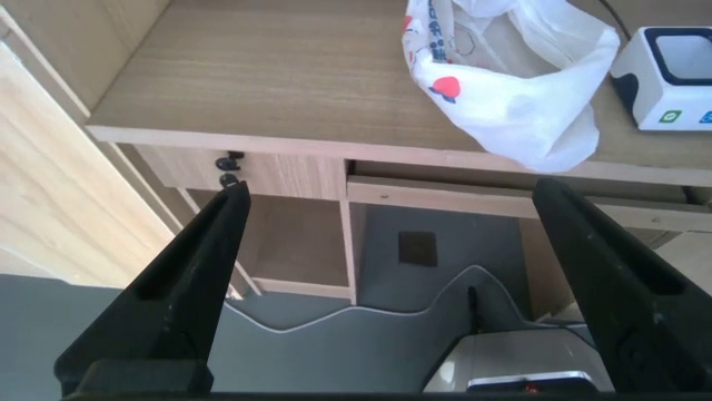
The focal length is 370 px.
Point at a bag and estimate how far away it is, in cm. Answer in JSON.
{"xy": [510, 57], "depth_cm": 52.3}
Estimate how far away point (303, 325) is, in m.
1.032
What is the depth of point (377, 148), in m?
0.439
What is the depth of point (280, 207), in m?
1.083
